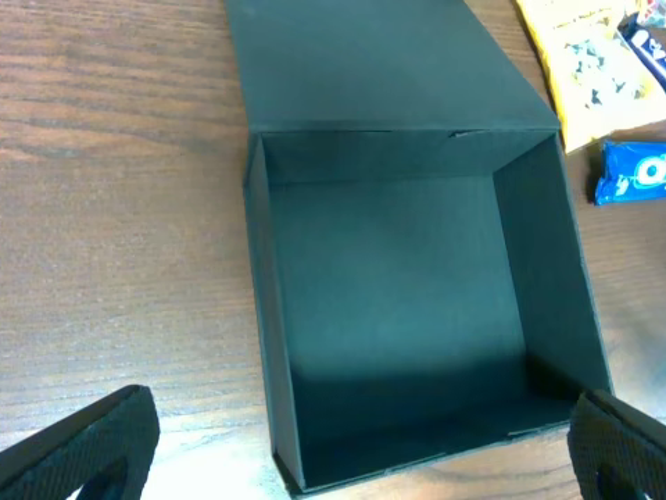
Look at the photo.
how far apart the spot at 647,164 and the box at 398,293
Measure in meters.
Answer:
I get 0.24 m.
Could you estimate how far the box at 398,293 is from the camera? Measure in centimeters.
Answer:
The box at 398,293 sits about 32 cm away.
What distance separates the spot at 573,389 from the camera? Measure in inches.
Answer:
Roughly 11 in.
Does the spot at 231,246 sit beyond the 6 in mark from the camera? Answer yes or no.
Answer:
yes
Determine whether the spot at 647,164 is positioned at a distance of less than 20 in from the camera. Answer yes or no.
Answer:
yes
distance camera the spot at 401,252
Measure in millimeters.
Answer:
It's 330 mm away.
